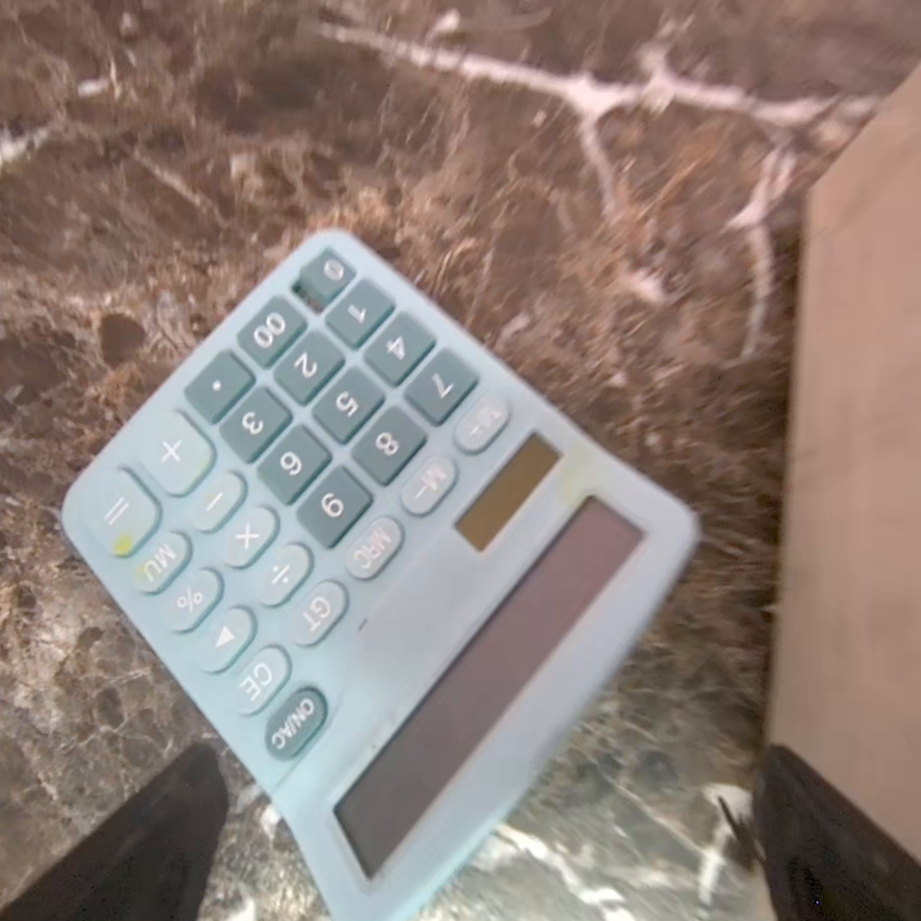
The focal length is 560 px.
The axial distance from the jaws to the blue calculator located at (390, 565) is 0.052 m.
